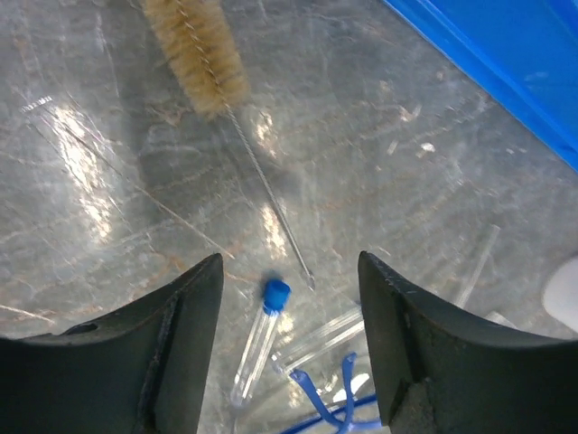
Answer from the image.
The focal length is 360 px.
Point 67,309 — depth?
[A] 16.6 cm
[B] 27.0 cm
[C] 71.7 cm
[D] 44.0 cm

[A]

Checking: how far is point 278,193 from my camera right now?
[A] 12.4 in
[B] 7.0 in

[B]

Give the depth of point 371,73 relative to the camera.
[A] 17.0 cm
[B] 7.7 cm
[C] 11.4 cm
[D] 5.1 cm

[A]

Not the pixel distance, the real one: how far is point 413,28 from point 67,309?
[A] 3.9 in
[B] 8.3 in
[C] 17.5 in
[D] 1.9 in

[B]

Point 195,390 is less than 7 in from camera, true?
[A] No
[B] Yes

[B]

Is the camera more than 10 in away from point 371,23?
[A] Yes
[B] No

[B]

